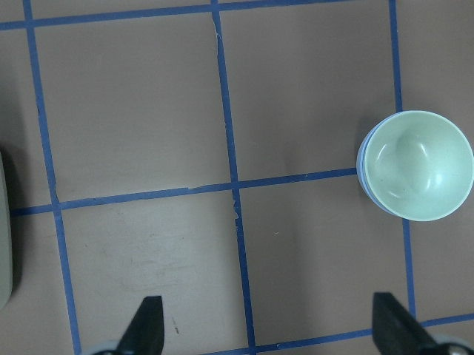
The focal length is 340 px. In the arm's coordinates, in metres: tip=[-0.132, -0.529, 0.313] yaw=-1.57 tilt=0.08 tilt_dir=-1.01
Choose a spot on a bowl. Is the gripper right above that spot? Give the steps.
Bowl: at (415, 158)
Going straight down, the gripper lands at: (233, 205)
Gap right in the picture ≈ 0.253 m
Gap up in the picture ≈ 0.064 m
Picture right, in the arm's axes = (cos(yaw), sin(yaw)) = (cos(-1.57), sin(-1.57)) = (0.001, -1.000)
Picture up, in the arm's axes = (-sin(yaw), cos(yaw)) = (1.000, 0.001)
Move = gap right × picture right + gap up × picture up = 0.253 × (0.001, -1.000) + 0.064 × (1.000, 0.001) = (0.064, -0.253) m
Goal = tip + move = (-0.132, -0.529) + (0.064, -0.253) = (-0.068, -0.782) m
Distance to move = √(0.064² + (-0.253)²) = 0.261 m
Lined up (within 0.02 m)? 0.261 ≥ 0.02, so no
